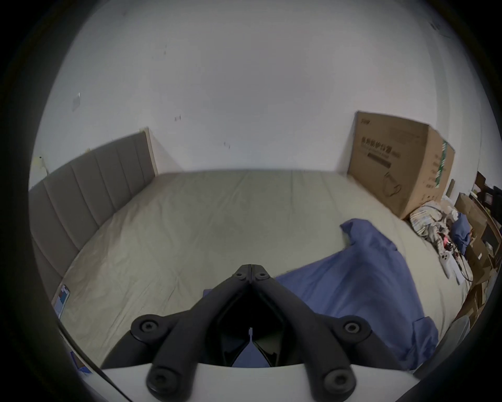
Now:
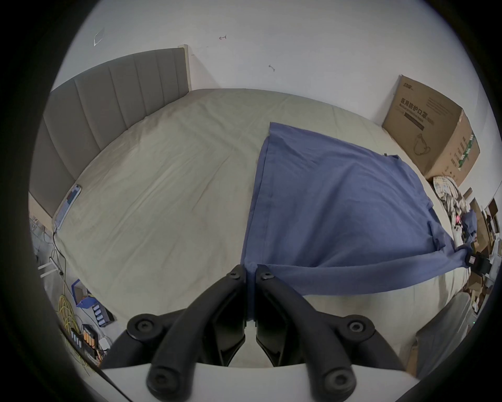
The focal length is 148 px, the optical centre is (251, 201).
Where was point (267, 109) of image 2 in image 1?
[218, 207]
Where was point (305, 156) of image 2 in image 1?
hidden
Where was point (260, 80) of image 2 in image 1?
[218, 159]
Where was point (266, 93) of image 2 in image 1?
[223, 174]
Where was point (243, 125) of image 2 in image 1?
[191, 240]
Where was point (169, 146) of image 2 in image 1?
[130, 269]
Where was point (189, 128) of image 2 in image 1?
[145, 245]
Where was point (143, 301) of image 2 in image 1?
out of view
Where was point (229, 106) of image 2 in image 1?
[183, 207]
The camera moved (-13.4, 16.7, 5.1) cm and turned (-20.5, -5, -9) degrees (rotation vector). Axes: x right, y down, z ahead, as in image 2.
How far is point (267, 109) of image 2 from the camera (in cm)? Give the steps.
In image 1: (218, 207)
Lens distortion: too large to triangulate
Estimated depth ≈ 52.8 cm
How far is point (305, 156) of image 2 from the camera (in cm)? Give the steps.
In image 1: hidden, so can't triangulate
Estimated depth ≈ 31.6 cm
